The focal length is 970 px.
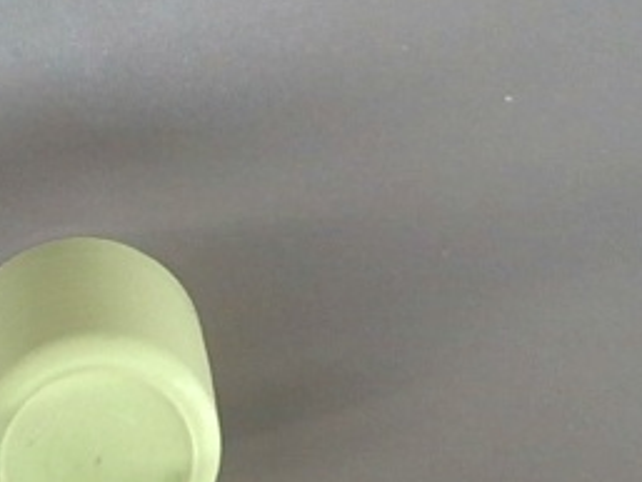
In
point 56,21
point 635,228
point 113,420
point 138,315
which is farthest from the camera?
point 635,228

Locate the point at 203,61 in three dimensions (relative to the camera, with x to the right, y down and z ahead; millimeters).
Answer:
(-35, -53, 283)

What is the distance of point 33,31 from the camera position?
268mm

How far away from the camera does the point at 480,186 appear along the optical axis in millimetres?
313

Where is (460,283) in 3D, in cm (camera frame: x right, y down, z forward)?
(4.3, 1.3, 31.6)

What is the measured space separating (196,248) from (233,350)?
0.113ft

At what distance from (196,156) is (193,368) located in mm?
87

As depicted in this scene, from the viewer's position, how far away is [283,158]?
294mm

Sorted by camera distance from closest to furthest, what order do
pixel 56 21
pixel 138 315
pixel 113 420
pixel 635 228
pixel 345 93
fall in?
pixel 113 420
pixel 138 315
pixel 56 21
pixel 345 93
pixel 635 228

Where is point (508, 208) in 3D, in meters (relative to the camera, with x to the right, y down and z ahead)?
(0.058, -0.010, 0.317)

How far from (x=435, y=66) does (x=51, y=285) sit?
0.448ft

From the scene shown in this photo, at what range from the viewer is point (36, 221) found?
27.6 centimetres

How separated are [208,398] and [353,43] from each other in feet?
0.419

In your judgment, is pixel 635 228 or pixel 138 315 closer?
pixel 138 315

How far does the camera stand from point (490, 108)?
310 mm

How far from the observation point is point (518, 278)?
0.321m

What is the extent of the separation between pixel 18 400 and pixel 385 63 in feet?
0.511

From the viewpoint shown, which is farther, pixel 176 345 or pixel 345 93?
pixel 345 93

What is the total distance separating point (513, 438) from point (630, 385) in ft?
0.144

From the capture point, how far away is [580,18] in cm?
31.3

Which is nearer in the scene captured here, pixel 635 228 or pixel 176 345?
pixel 176 345

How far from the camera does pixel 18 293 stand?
24.2cm

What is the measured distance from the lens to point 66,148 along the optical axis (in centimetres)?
27.5
